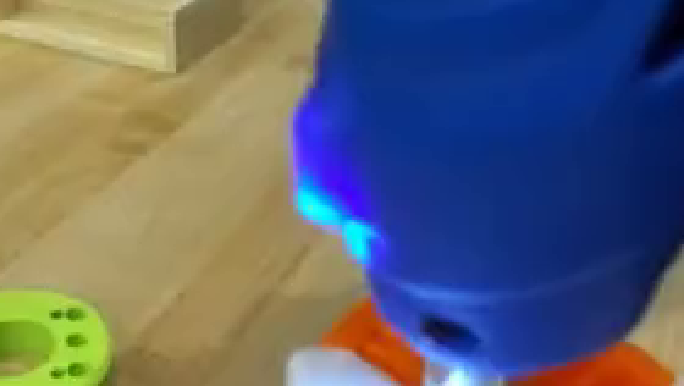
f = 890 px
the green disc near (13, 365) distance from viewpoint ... 38.6 cm
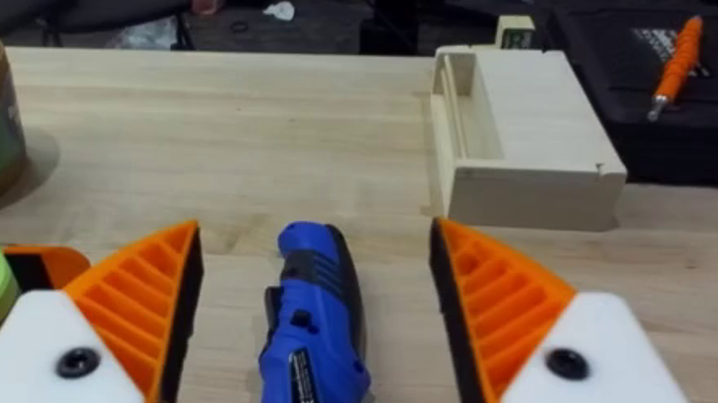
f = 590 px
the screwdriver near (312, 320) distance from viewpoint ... 31.3 cm
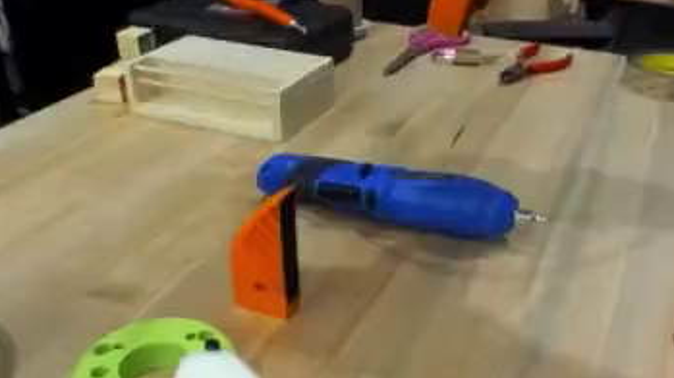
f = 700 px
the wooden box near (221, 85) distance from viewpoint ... 70.5 cm
